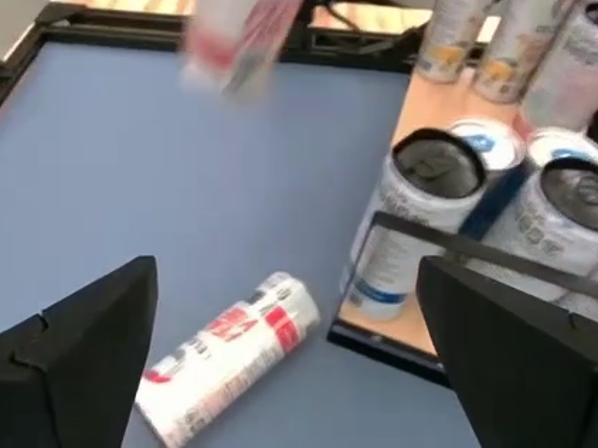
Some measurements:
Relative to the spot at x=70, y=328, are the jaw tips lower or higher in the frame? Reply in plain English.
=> The jaw tips are higher in the frame.
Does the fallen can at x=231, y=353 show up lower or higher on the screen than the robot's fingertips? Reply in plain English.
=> In the photo, the fallen can at x=231, y=353 appears lower than the robot's fingertips.
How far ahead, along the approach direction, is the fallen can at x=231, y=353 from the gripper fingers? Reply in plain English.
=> It's 182mm.
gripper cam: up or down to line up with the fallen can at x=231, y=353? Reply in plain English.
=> Nudge it down.
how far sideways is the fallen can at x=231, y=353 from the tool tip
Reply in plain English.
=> 22mm left, approximately.
